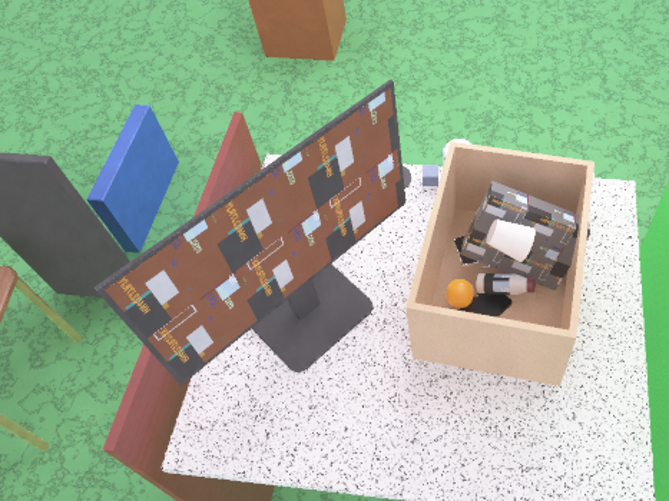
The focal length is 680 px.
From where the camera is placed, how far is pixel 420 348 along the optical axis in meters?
1.329

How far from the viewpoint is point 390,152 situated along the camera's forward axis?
1.272 meters

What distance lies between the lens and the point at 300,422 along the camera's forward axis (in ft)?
4.423

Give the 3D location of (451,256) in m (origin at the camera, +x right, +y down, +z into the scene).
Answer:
(0.262, 0.015, 1.493)

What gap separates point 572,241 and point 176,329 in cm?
75.5

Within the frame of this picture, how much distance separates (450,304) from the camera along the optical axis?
4.595ft

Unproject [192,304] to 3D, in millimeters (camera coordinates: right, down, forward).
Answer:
(-227, 87, 1160)

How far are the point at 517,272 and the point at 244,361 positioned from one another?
0.593 meters

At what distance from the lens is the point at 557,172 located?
1.352 meters

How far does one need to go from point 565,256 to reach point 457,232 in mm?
276

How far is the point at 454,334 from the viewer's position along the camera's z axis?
1.234 metres

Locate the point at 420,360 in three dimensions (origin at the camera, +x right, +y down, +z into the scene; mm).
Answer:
(176, 223, 1377)

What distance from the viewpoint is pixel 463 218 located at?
1.545 metres

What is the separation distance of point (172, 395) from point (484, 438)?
0.629m

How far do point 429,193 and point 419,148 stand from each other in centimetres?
129.0

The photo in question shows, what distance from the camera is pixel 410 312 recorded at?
3.972 feet

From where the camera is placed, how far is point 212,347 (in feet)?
4.193

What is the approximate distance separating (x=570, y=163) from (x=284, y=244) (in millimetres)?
594
